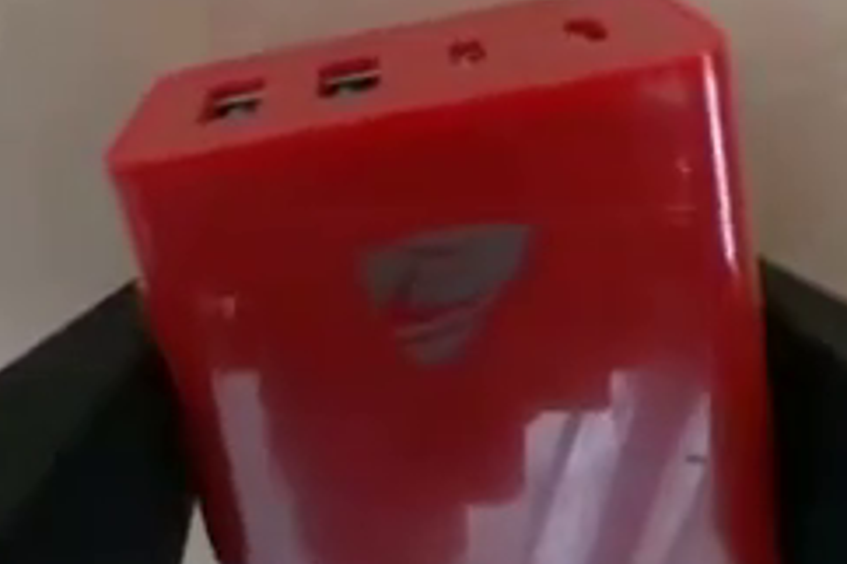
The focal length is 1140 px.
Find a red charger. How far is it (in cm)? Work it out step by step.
Location: (432, 197)
Endpoints: (191, 429), (760, 331)
Size in the image = √((760 − 191)² + (429 − 331)²) = 577 px
Actual size ≈ 4.2 cm
Distance from the camera = focal length × actual size / size in the image = 1140 × 4.2 / 577 = 8.3 cm
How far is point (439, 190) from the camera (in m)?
0.08
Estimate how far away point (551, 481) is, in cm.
8.5
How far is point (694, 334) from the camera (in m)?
0.08
